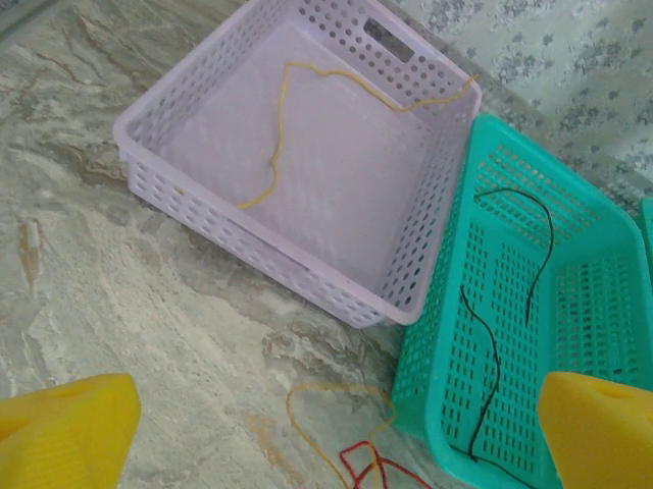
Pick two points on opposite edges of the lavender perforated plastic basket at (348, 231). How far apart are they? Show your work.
True size ≈ 25.1 cm
Opposite edges: (187, 56), (447, 215)
Size in pixels = √((447 − 187)² + (215 − 56)²) = 305 px
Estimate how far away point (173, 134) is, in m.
0.35
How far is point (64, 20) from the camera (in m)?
0.36
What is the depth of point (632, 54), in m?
0.46
